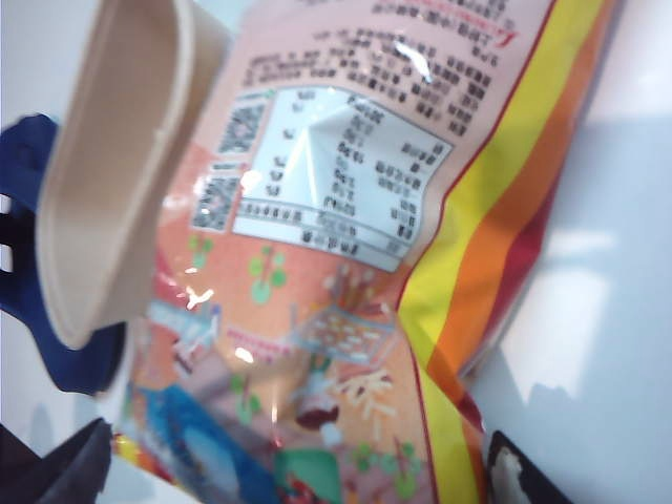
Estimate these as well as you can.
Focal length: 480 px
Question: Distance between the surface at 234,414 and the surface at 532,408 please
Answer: Close to 0.077 m.

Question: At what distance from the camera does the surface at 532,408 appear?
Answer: Approximately 0.123 m.

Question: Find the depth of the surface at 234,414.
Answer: The surface at 234,414 sits about 0.092 m away.

